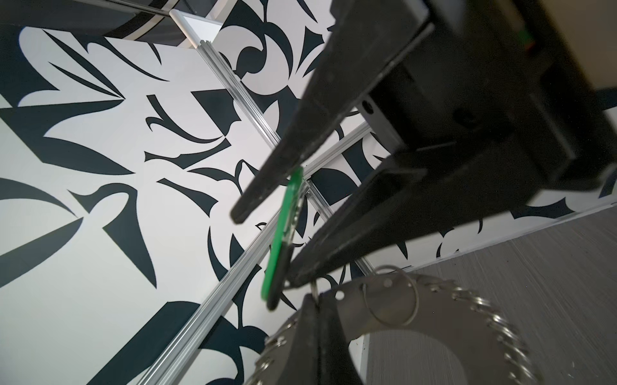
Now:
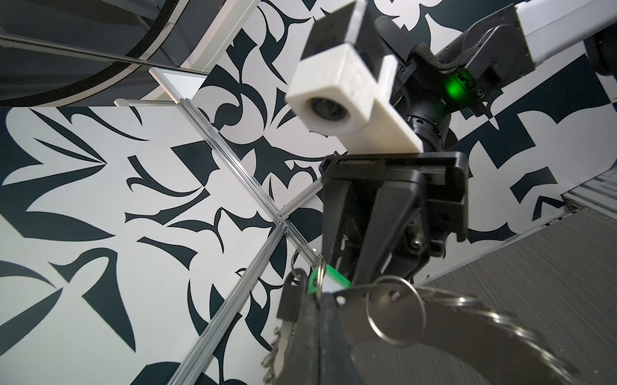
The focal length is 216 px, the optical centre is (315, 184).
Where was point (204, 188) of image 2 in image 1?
[225, 137]
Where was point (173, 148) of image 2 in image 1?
[193, 93]
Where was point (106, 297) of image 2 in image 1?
[126, 232]
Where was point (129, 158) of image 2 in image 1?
[148, 96]
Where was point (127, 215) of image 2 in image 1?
[147, 154]
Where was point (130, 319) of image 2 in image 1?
[151, 256]
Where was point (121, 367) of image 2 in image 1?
[142, 301]
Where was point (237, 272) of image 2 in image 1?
[257, 226]
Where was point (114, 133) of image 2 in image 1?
[133, 69]
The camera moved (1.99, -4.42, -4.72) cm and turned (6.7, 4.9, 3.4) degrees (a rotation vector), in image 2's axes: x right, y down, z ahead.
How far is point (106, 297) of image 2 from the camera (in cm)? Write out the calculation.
In image 1: (126, 232)
Lens distortion: small, but non-square pixels can throw off triangulation
Depth by eye ≈ 34.5 cm
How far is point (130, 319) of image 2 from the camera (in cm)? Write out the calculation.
In image 1: (151, 256)
Lens distortion: small, but non-square pixels can throw off triangulation
Depth by eye ≈ 35.4 cm
